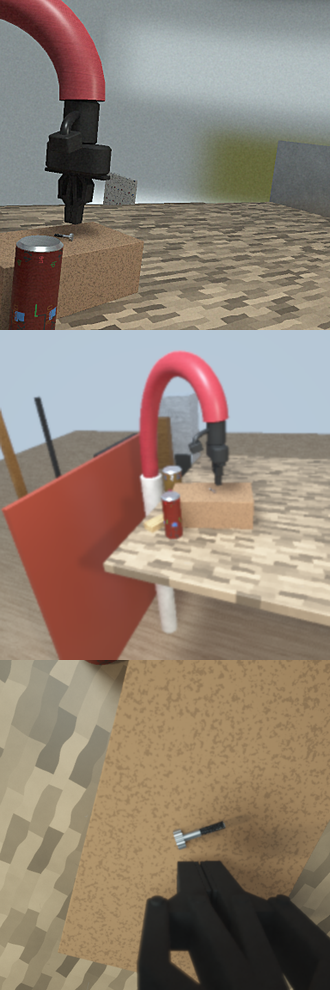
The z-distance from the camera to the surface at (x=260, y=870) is 16.1 centimetres.
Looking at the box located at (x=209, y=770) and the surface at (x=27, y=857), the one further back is the surface at (x=27, y=857).
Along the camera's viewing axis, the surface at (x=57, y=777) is 22.7 centimetres out.
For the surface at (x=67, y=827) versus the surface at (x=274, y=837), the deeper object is the surface at (x=67, y=827).
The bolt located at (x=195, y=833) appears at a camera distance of 14.3 centimetres.
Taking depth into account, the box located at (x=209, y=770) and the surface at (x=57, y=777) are 15.1 centimetres apart.
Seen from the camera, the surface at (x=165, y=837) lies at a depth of 15.2 centimetres.
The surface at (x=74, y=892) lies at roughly 16.1 centimetres from the camera.
